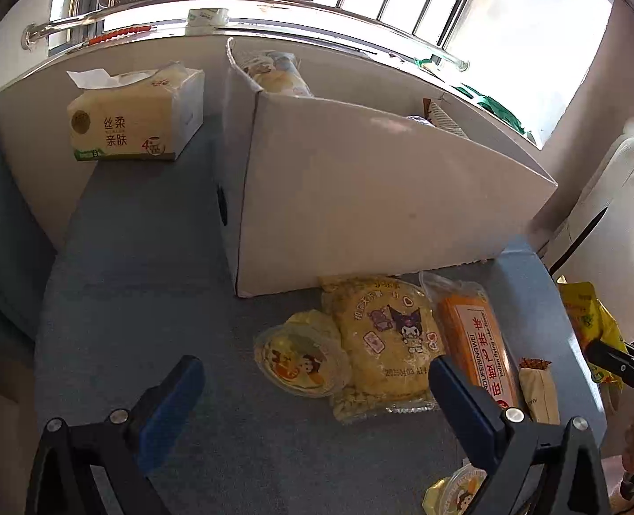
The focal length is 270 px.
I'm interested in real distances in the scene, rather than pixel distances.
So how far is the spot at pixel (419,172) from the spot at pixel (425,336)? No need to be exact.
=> 101 mm
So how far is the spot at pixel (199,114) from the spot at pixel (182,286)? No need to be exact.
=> 224 mm
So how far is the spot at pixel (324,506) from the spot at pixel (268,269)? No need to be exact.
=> 130 mm
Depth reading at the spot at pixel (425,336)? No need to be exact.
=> 159 mm
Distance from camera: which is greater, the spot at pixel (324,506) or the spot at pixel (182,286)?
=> The spot at pixel (182,286)
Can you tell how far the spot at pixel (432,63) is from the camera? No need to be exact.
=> 595 mm
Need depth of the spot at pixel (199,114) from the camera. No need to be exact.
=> 267 mm
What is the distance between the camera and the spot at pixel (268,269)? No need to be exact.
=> 144 mm
